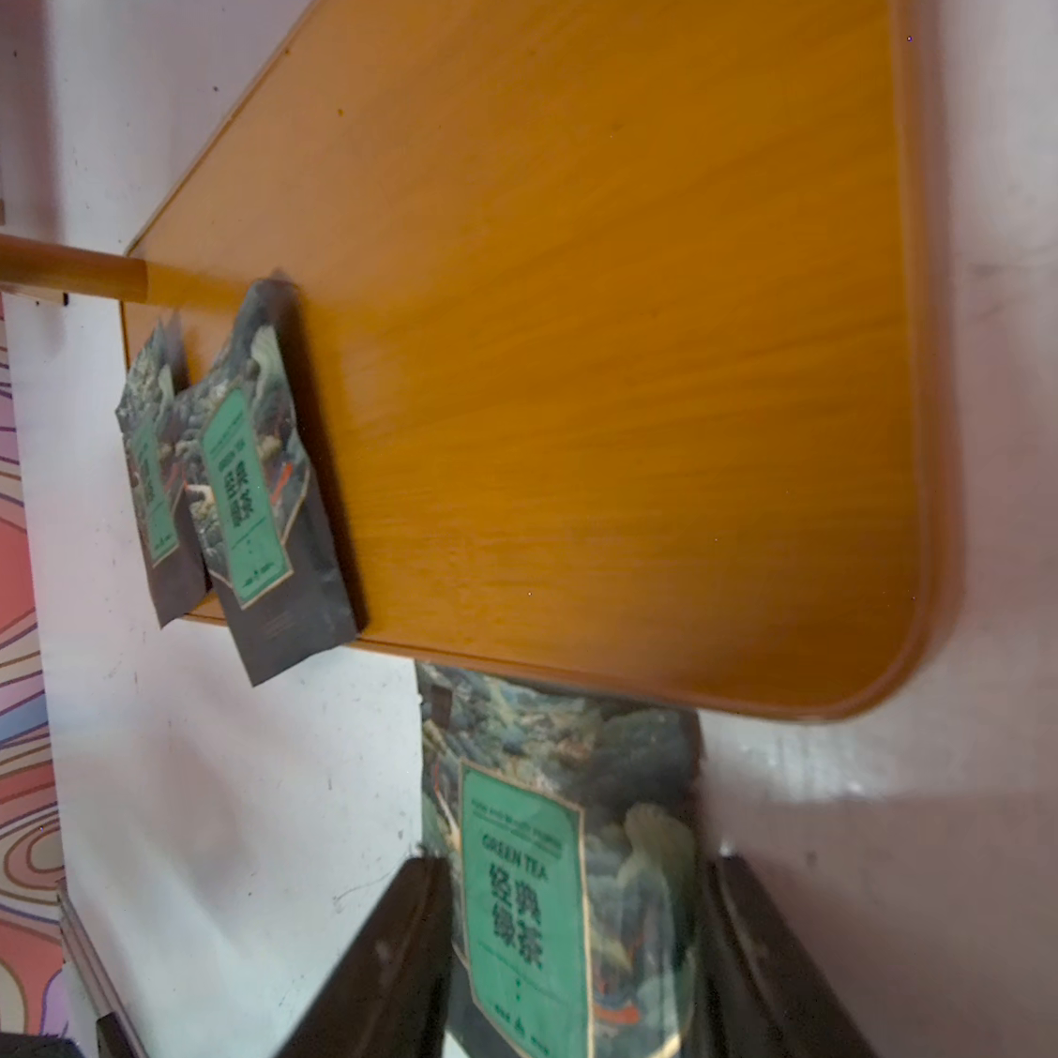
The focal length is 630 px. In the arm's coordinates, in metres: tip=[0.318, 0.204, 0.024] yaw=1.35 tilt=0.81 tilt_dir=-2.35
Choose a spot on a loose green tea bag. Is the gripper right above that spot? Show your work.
Loose green tea bag: pixel (561, 882)
Going straight down, the gripper lands at: (612, 881)
Error right in the image ≈ -0.010 m
Error up in the image ≈ -0.004 m
Image right, in the arm's axes = (cos(yaw), sin(yaw)) = (cos(1.35), sin(1.35)) = (0.219, 0.976)
Image up, in the arm's axes = (-sin(yaw), cos(yaw)) = (-0.976, 0.219)
Move = error right * image right + error up * image up = -0.010 * (0.219, 0.976) + (-0.004) * (-0.976, 0.219) = (0.002, -0.011) m
Goal = tip + move = (0.318, 0.204) + (0.002, -0.011) = (0.320, 0.193) m
Distance to move = sqrt(0.002^2 + (-0.011)^2) = 0.011 m
Lined up (within 0.02 m)? 0.011 < 0.02, so yes
